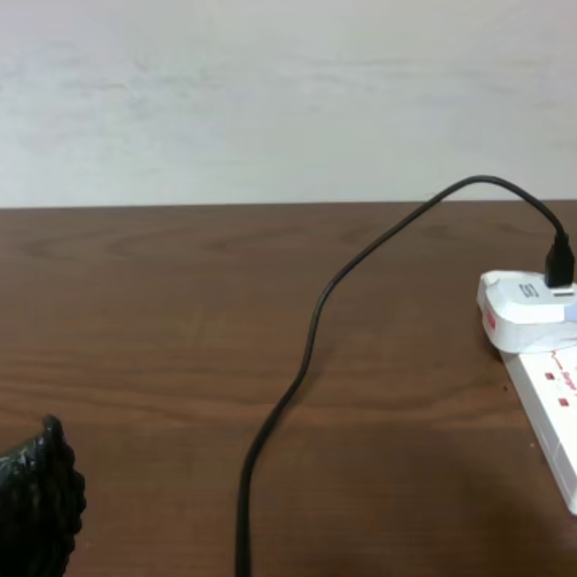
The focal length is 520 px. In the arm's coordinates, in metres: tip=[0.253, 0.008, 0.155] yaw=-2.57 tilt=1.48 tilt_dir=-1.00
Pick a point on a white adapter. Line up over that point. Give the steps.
White adapter: at (539, 305)
Spot straight below the gripper: below the image
Offset right in the image: about 0.130 m
Offset up in the image: about 0.213 m
Image right, in the arm's axes = (cos(yaw), sin(yaw)) = (cos(-2.57), sin(-2.57)) = (-0.841, -0.541)
Image up, in the arm's axes = (-sin(yaw), cos(yaw)) = (0.541, -0.841)
Move = offset right * image right + offset up * image up = 0.130 * (-0.841, -0.541) + 0.213 * (0.541, -0.841) = (0.006, -0.249) m
Goal = tip + move = (0.253, 0.008) + (0.006, -0.249) = (0.259, -0.241) m
Distance to move = sqrt(0.006^2 + (-0.249)^2) = 0.249 m
Lined up before the move (within 0.02 m)? 0.249 >= 0.02, so no
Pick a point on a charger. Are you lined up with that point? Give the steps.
Charger: at (314, 335)
Spot straight below the gripper: below the image
Offset right in the image: about -0.014 m
Offset up in the image: about 0.259 m
Image right, in the arm's axes = (cos(yaw), sin(yaw)) = (cos(-2.57), sin(-2.57)) = (-0.841, -0.541)
Image up, in the arm's axes = (-sin(yaw), cos(yaw)) = (0.541, -0.841)
Move = offset right * image right + offset up * image up = -0.014 * (-0.841, -0.541) + 0.259 * (0.541, -0.841) = (0.152, -0.210) m
Goal = tip + move = (0.253, 0.008) + (0.152, -0.210) = (0.405, -0.202) m
Distance to move = sqrt(0.152^2 + (-0.210)^2) = 0.259 m
Lined up (within 0.02 m)? 0.259 >= 0.02, so no
